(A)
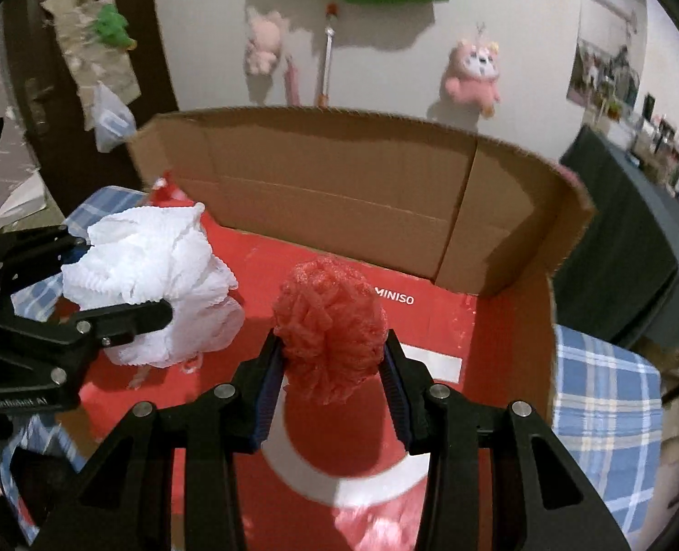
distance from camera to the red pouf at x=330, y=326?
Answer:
9.3cm
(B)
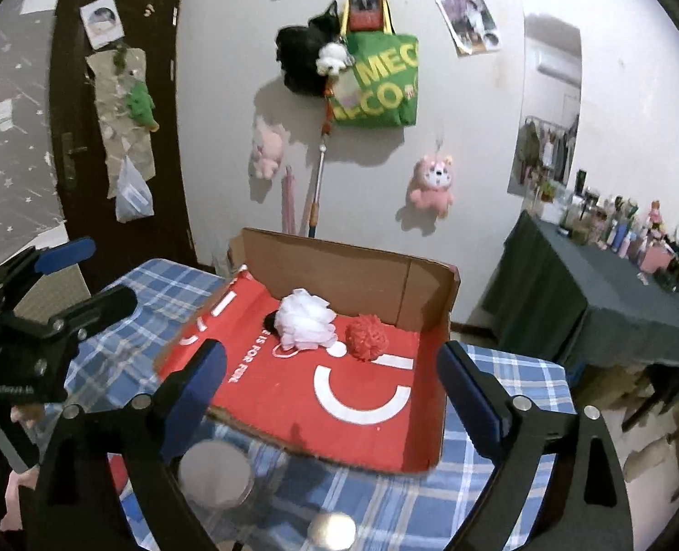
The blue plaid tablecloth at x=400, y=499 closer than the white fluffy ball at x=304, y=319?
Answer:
Yes
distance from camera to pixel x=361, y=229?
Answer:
132.9cm
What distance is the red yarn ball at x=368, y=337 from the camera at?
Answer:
38.4cm
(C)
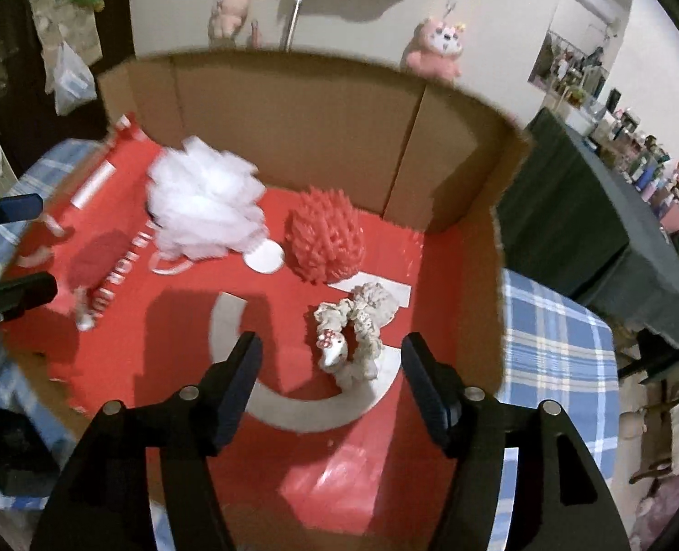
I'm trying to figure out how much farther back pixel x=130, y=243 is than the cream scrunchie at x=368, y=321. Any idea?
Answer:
3.7cm
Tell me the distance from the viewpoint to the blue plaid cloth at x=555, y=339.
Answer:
21.8cm
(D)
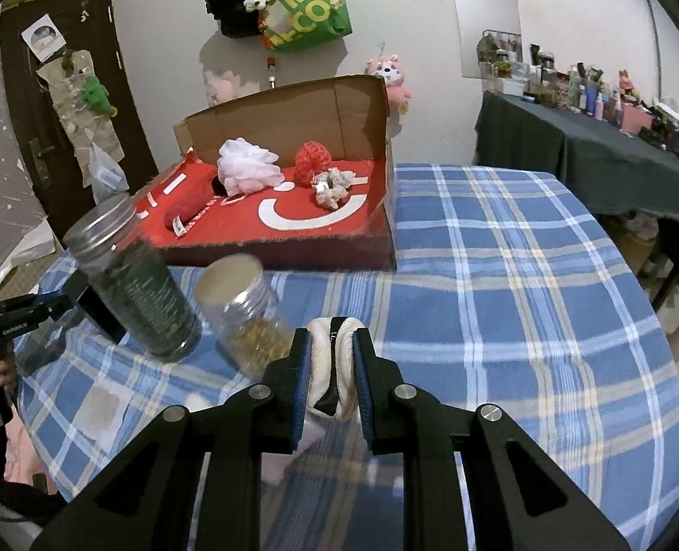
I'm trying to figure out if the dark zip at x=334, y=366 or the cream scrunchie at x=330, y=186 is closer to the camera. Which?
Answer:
The dark zip
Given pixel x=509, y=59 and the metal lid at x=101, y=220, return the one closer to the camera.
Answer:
The metal lid at x=101, y=220
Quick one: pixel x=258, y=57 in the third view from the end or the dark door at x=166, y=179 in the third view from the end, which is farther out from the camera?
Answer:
The dark door at x=166, y=179 in the third view from the end
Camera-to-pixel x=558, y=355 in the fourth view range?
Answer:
14.3cm
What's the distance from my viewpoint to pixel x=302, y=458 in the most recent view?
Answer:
13.3cm
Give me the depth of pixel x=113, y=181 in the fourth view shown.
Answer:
98.4cm
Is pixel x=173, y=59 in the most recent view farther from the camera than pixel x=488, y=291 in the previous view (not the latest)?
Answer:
Yes
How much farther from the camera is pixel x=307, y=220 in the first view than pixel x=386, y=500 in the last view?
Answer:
13.3cm
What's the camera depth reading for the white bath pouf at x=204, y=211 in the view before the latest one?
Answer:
17.4cm
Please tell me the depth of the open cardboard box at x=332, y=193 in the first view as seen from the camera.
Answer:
20.9cm
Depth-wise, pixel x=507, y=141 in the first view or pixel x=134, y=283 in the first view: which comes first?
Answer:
Pixel x=134, y=283 in the first view
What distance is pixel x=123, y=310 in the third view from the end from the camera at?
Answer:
11.3cm
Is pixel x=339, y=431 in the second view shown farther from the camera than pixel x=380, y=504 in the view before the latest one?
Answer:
Yes
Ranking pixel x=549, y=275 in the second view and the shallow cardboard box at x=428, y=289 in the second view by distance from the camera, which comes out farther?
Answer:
Pixel x=549, y=275 in the second view
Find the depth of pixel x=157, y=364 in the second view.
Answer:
30.0cm
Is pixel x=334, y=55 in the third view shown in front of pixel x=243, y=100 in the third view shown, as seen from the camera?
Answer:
Yes
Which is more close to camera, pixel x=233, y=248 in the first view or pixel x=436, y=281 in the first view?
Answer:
Pixel x=436, y=281 in the first view
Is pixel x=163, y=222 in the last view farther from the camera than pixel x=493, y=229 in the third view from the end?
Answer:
No
